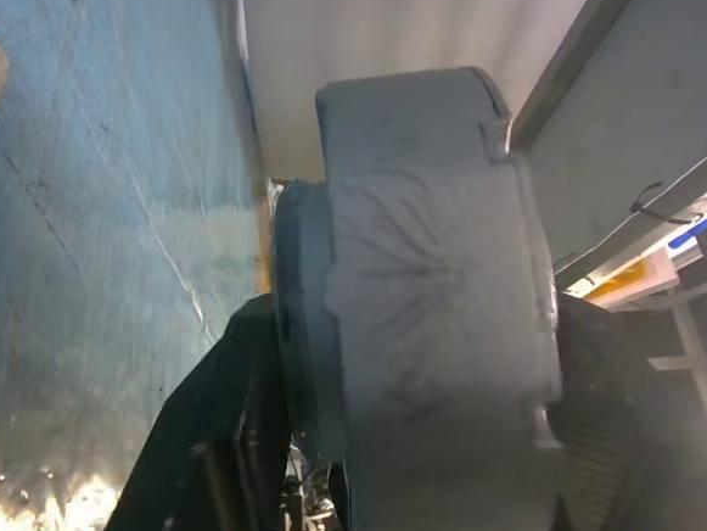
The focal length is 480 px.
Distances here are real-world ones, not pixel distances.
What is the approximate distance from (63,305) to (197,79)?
0.261m

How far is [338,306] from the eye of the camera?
64 millimetres

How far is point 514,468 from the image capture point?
0.212 feet

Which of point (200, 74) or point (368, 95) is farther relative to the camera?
point (200, 74)

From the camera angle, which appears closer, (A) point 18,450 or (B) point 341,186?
(B) point 341,186

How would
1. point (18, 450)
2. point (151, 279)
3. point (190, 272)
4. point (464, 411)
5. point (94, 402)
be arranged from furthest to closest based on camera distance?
point (190, 272), point (151, 279), point (94, 402), point (18, 450), point (464, 411)

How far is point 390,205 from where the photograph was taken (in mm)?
67

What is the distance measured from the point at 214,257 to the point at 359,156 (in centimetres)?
31.4

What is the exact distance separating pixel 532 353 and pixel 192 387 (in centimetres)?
4.9

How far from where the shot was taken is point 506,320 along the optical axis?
0.213ft

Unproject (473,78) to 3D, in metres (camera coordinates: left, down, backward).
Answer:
(-0.020, -0.031, -0.080)

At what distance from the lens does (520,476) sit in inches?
2.56

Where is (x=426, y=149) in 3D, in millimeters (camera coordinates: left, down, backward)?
(-11, -17, -70)

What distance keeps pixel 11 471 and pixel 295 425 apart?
68 mm

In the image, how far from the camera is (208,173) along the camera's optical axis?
36.0 centimetres

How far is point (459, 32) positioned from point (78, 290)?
0.618m

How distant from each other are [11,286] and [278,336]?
0.067 metres

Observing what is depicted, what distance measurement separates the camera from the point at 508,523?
0.068 meters

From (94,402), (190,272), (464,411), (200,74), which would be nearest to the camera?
(464,411)

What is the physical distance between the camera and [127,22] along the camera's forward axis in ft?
0.629

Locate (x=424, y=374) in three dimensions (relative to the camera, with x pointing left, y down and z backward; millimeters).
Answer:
(-9, 15, -63)

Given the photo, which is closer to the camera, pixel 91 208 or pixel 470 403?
pixel 470 403

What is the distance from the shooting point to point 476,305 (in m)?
0.065
